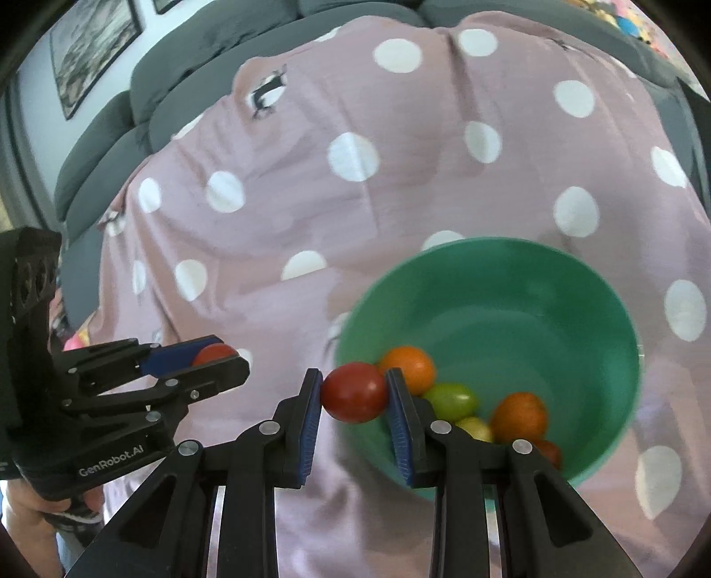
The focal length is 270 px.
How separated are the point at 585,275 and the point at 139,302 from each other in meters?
0.653

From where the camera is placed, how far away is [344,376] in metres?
0.108

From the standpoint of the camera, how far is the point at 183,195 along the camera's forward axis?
0.381 meters

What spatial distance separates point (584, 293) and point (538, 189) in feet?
0.682

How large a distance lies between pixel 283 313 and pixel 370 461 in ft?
0.804

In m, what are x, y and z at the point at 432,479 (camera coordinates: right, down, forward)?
(0.023, 0.055, 0.063)

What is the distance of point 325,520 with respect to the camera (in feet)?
0.408

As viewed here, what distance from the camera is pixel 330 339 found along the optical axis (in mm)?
251

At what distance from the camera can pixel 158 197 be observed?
0.388 m

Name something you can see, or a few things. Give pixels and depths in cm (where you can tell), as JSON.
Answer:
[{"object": "green bowl", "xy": [511, 303], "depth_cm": 22.5}, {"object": "grey sofa", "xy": [111, 133]}]

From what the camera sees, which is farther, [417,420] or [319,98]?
[319,98]

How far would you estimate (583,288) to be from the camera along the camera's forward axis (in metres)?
0.161

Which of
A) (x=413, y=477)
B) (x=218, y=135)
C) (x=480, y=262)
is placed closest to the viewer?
(x=413, y=477)

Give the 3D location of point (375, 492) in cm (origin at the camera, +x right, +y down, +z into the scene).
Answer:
(1.3, 12.4, 13.4)

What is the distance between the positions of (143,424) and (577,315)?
282mm

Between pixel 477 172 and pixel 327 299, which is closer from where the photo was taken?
pixel 327 299

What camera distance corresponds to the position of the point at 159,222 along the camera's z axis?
0.398m

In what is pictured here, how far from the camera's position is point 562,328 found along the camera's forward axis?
0.606 ft
